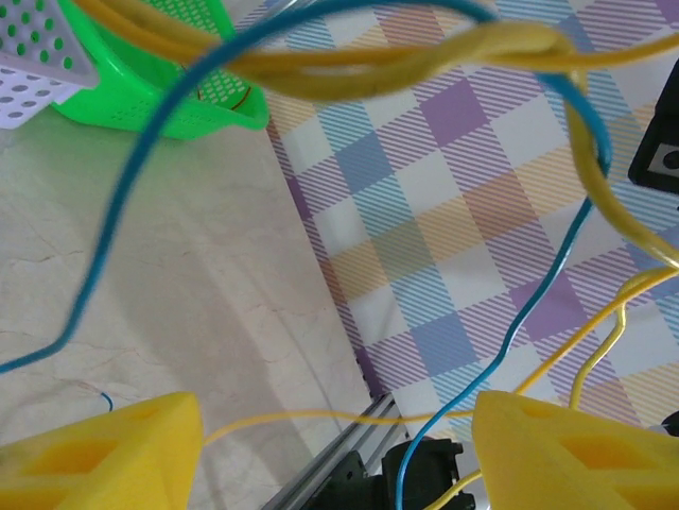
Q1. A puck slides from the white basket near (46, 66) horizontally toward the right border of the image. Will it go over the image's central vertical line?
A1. Yes

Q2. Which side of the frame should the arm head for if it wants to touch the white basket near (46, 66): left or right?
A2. Left

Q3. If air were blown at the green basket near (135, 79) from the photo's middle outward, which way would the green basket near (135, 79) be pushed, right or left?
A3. Left

